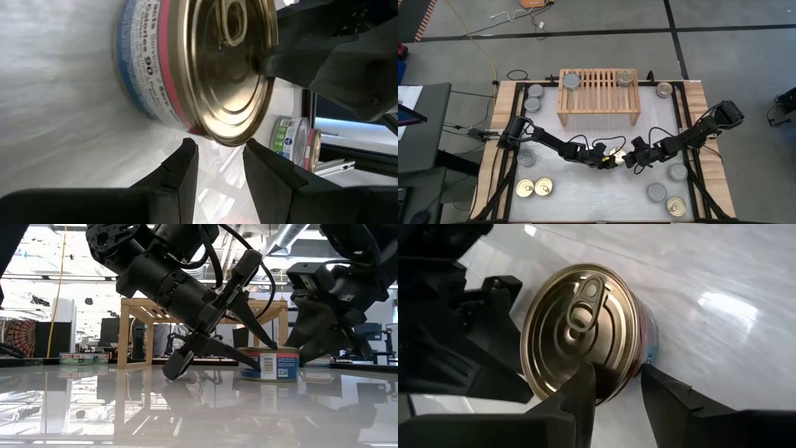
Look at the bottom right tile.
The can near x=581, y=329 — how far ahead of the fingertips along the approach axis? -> roughly 0.4 inches
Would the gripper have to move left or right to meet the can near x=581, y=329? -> left
